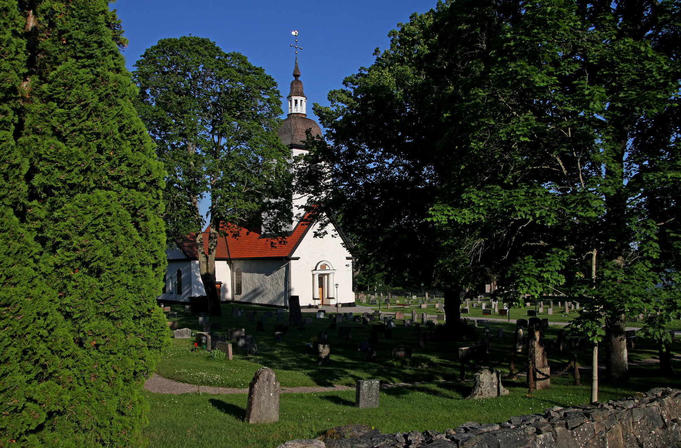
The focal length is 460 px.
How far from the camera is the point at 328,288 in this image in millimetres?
38219

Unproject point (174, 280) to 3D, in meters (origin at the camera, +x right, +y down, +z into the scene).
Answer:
(-15.34, 5.22, 42.38)

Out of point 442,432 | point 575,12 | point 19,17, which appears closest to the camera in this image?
point 19,17

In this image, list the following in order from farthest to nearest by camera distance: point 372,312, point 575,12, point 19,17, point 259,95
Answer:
point 372,312, point 259,95, point 575,12, point 19,17

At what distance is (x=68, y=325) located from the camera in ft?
16.9

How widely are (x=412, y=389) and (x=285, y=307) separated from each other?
963 inches

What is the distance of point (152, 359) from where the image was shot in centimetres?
574

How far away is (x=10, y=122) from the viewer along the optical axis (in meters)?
4.91

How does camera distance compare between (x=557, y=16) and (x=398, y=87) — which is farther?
(x=398, y=87)

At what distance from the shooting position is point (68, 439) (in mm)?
5051

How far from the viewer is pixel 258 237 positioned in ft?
131

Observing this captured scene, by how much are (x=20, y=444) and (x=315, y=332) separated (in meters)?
18.2

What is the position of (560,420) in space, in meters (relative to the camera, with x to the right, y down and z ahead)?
(3.02, 2.69, 6.29)

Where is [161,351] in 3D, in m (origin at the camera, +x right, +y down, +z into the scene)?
(-2.31, 1.66, 5.95)

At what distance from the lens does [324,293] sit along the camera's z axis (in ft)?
126

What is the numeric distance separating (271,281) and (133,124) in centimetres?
3173

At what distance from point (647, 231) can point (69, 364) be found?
8.90m

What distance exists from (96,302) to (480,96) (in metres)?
8.45

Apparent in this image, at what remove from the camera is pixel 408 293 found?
52406 millimetres

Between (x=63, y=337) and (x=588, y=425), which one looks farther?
(x=588, y=425)

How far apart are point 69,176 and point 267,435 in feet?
15.6

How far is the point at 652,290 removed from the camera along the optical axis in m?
7.96

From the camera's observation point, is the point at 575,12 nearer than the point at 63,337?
No
